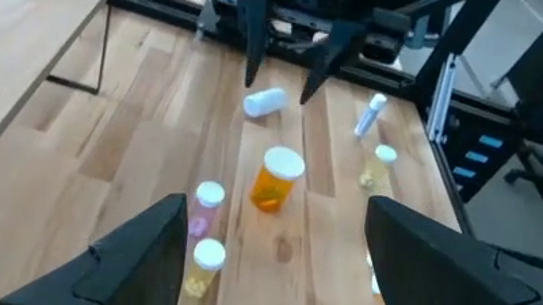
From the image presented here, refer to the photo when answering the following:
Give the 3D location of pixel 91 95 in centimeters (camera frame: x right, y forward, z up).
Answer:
(-23.4, 55.3, 7.4)

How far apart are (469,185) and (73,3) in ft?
2.745

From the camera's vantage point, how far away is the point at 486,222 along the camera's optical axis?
7.038 feet

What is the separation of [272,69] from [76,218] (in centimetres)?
43.7

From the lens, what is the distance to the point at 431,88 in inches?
32.07

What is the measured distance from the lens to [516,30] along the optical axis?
4.470 metres

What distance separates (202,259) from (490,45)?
414.3cm

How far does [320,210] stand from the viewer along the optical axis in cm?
54.9

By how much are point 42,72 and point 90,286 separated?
1.070ft

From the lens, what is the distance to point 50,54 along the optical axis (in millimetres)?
352

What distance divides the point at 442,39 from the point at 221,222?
1.728 ft

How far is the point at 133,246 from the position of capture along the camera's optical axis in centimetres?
7.5

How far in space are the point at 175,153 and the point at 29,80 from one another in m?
0.227

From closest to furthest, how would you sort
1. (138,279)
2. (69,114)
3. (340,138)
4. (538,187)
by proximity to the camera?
1. (138,279)
2. (69,114)
3. (340,138)
4. (538,187)

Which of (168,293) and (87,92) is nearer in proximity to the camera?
(168,293)

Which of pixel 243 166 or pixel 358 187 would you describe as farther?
pixel 358 187

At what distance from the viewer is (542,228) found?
2250mm

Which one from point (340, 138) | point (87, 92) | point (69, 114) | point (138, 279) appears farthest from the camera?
point (340, 138)

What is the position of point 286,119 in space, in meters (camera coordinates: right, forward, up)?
(0.021, 0.664, 0.049)

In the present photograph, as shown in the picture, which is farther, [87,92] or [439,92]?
[439,92]

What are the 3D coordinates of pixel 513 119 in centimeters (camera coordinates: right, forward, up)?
(47.3, 88.3, 6.4)

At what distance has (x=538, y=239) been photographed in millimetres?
2178

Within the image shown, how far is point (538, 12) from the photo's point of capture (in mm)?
5239
